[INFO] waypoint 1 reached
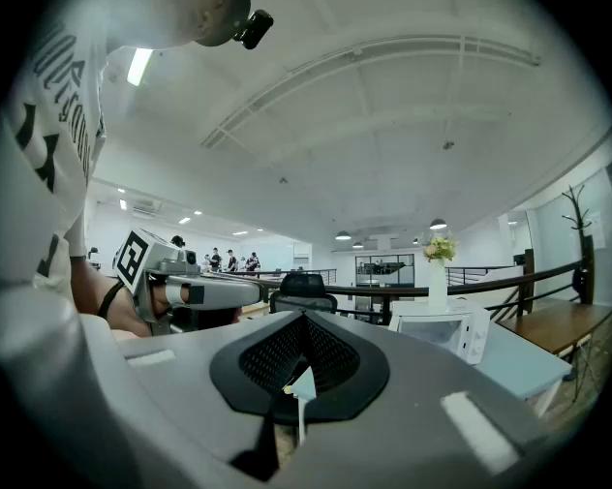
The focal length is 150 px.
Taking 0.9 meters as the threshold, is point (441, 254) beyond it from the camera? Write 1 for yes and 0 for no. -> 0
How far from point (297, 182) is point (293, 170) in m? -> 0.43
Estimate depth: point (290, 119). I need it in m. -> 2.05
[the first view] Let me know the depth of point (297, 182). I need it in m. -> 3.70
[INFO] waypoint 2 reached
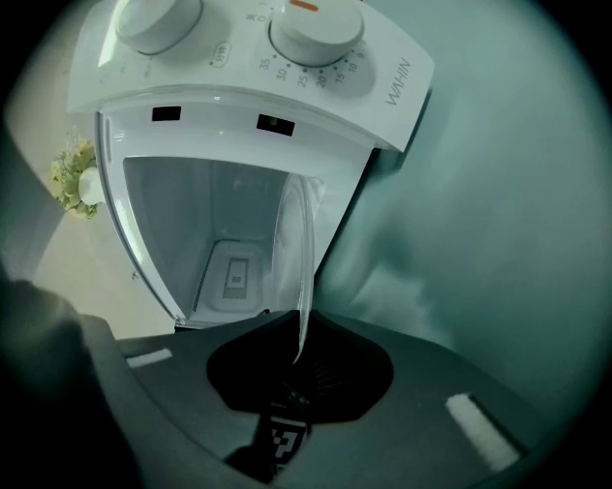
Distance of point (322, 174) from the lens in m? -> 0.11
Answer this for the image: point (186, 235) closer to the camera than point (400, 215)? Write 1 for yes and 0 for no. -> 0
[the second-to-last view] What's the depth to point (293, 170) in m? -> 3.30
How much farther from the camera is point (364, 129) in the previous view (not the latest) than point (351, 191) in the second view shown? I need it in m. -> 2.01
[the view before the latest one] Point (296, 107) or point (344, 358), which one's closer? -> point (344, 358)
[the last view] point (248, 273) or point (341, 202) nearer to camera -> point (341, 202)
